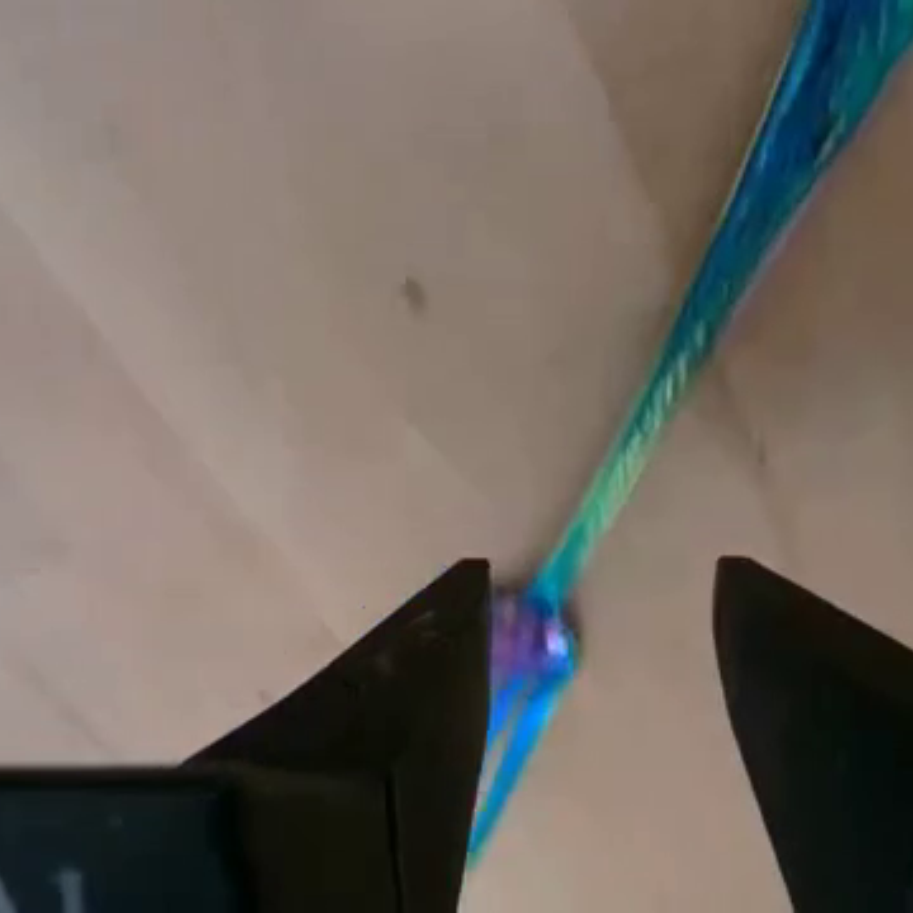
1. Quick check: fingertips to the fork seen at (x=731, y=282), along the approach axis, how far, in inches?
0.5 inches
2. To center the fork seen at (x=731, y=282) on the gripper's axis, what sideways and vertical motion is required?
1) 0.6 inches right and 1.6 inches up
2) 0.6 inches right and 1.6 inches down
1
